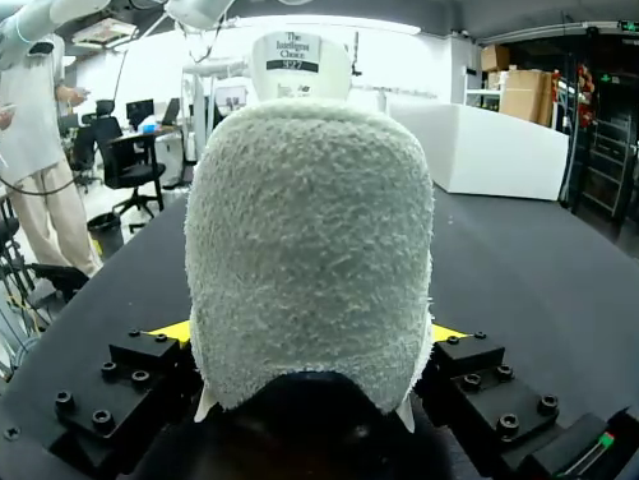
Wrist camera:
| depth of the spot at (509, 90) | 246.5 centimetres |
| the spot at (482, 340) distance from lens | 7.6 centimetres |
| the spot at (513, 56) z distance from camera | 284.0 centimetres |
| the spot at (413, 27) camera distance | 340.4 centimetres |
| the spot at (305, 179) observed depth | 5.0 centimetres |
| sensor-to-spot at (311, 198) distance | 5.1 centimetres |
